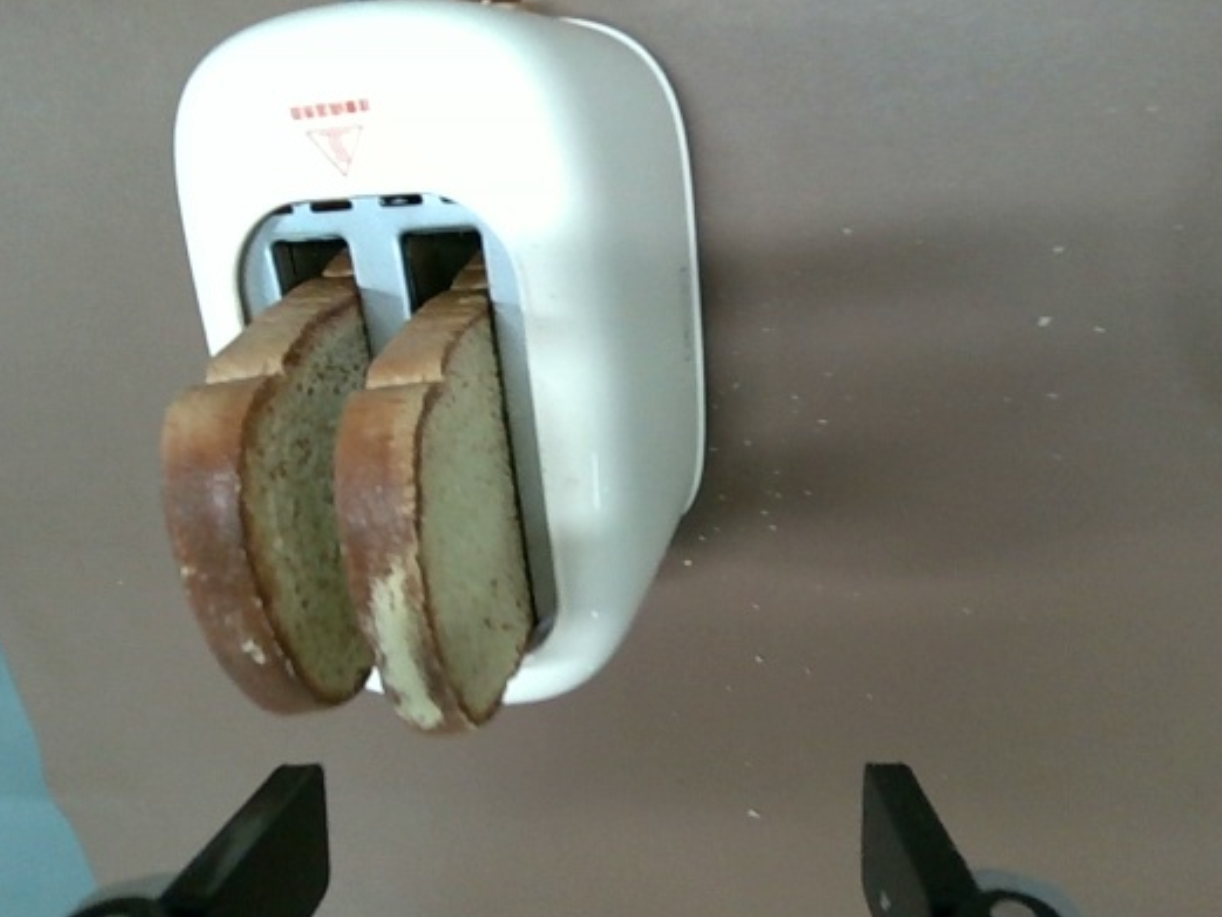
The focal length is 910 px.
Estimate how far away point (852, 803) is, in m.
0.485
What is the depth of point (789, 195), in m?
0.384
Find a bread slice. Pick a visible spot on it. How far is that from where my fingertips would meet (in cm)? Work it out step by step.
Where the fingertips would meet: pixel (598, 782), depth ≈ 16.4 cm
Bread slice: pixel (425, 488), depth ≈ 20.3 cm
Forward = object depth − fingertip depth = 20.3 − 16.4 = 3.9 cm
Right of the fingertips ≈ -4.1 cm
Down from the fingertips ≈ -5.1 cm
Distance = √(forward² + right² + down²) = √(3.9² + (-4.1)² + (-5.1)²) = 7.6 cm
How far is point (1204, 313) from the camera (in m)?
0.368
